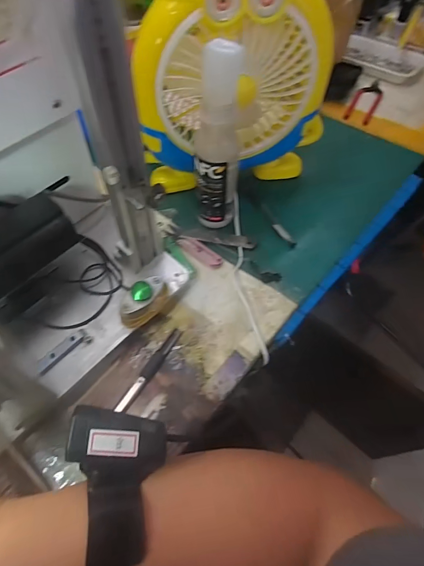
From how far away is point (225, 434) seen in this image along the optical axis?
1.130 m

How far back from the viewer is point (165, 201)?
1.663 feet

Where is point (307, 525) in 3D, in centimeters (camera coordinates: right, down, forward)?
(6.2, 16.2, 26.3)

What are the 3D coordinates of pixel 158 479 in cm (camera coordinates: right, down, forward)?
(-4.0, 13.5, 25.5)

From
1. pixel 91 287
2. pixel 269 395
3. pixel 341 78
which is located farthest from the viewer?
pixel 269 395

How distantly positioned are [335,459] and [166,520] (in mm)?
871

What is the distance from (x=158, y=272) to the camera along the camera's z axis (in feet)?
1.362

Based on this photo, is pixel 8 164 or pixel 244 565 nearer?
pixel 244 565

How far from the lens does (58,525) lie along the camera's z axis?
0.743 feet

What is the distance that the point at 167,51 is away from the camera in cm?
34.1

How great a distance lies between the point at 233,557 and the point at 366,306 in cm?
108.6

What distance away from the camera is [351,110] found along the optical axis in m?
0.613

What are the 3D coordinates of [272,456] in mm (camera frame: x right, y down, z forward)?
(42, 125, 276)

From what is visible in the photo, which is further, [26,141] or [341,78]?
[341,78]

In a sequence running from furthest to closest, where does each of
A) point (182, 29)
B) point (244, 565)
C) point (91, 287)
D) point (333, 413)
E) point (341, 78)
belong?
1. point (333, 413)
2. point (341, 78)
3. point (91, 287)
4. point (182, 29)
5. point (244, 565)

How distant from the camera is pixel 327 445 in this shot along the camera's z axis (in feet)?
3.249

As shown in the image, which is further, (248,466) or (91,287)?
(91,287)

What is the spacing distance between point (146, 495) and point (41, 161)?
0.340m

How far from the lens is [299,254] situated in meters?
0.446

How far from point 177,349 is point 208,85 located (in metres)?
0.277

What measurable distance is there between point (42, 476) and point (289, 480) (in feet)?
0.705

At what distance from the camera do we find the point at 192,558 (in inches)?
9.75

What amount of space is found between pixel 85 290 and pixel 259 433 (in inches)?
35.66
